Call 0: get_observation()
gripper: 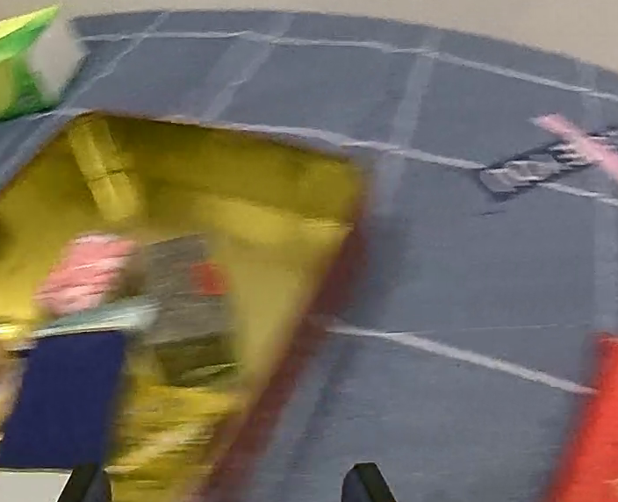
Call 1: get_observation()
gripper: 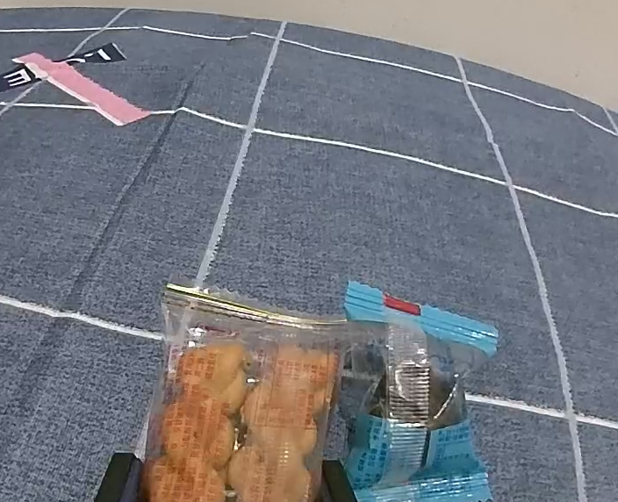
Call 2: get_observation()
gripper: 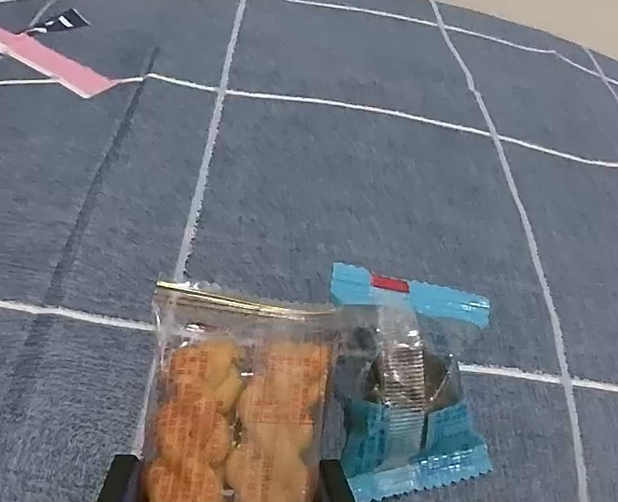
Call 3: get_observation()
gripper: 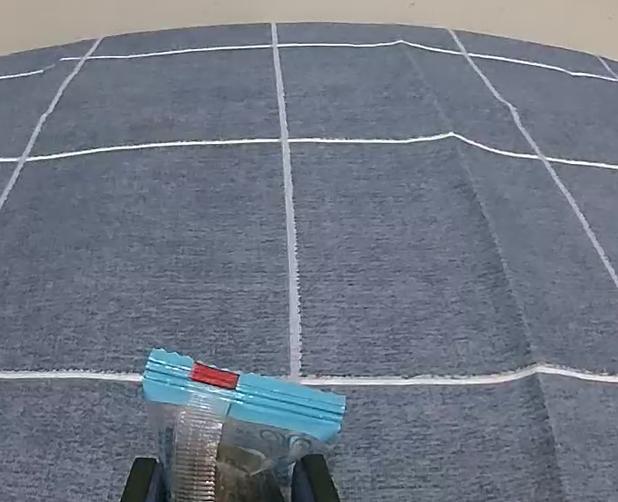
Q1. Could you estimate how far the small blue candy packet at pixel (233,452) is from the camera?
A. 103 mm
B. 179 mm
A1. A

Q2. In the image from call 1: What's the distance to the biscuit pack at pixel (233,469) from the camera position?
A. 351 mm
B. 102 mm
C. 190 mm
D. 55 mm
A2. B

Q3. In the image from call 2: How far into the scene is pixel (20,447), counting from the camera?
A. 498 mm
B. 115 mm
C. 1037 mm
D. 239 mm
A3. B

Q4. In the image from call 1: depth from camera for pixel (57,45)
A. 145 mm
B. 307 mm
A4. B

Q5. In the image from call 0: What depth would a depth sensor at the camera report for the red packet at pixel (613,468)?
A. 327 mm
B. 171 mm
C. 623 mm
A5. B

